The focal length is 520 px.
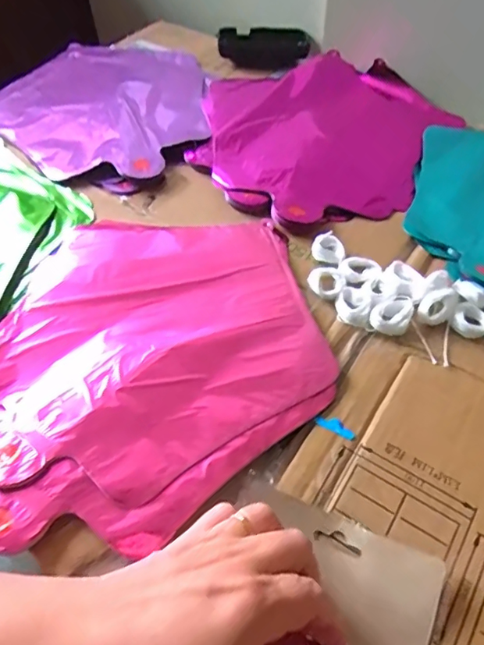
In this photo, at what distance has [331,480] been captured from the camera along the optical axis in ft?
1.020

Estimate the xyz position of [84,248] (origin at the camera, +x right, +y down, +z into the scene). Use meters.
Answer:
(-0.128, -0.060, 0.423)

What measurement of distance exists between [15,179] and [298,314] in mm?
305

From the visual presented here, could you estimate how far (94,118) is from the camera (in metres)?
0.546

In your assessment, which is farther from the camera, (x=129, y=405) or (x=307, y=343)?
(x=307, y=343)

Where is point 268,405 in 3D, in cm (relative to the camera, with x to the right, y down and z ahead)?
(1.8, 5.4, 33.5)

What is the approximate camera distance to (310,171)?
492 millimetres

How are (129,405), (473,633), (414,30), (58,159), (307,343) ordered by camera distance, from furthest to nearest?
1. (414,30)
2. (58,159)
3. (307,343)
4. (129,405)
5. (473,633)

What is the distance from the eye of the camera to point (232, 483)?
0.307 m

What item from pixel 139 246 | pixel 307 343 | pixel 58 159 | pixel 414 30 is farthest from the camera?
pixel 414 30

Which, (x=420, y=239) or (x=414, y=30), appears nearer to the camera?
(x=420, y=239)

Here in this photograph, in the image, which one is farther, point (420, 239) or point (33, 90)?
point (33, 90)

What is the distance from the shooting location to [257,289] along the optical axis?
0.388m

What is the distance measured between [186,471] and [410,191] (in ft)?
1.086

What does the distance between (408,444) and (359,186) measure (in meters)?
0.263

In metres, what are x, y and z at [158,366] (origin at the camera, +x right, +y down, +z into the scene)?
(-0.056, 0.030, 0.347)

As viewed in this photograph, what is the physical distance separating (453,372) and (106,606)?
0.850 feet

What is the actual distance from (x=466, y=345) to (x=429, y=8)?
406 mm

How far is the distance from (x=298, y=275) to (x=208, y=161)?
163mm

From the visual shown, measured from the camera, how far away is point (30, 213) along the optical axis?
456 millimetres

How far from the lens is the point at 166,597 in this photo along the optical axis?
211mm

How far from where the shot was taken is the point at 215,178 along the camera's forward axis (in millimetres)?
473

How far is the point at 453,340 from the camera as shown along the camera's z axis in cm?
36.5
